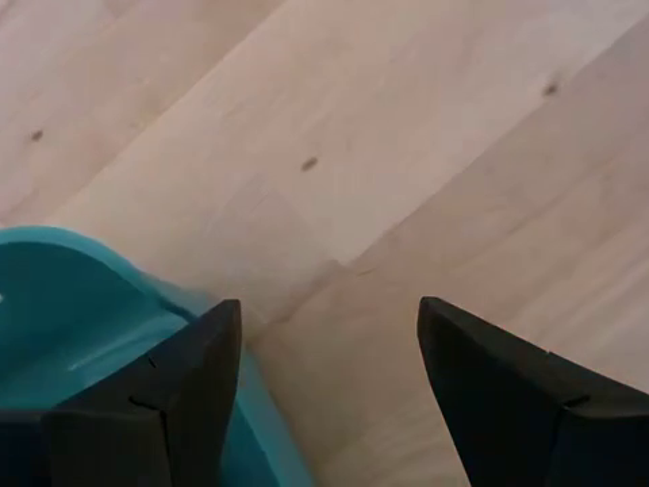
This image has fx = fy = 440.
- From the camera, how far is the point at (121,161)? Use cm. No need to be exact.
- 17 cm, roughly.
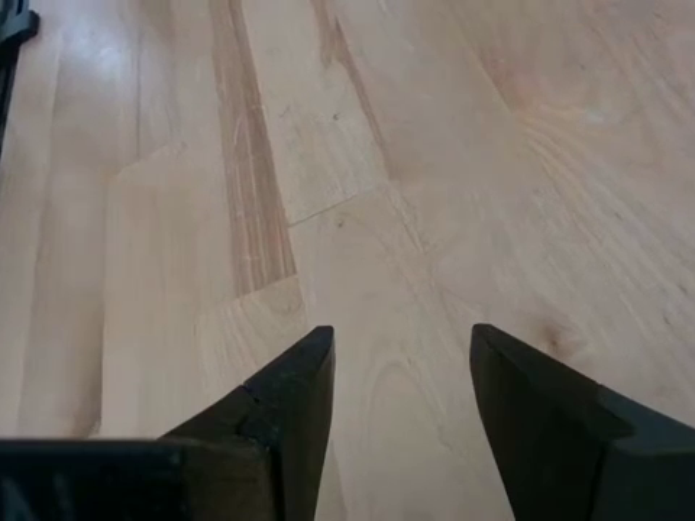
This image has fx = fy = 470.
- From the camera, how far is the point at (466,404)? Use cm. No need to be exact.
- 13 cm, roughly.
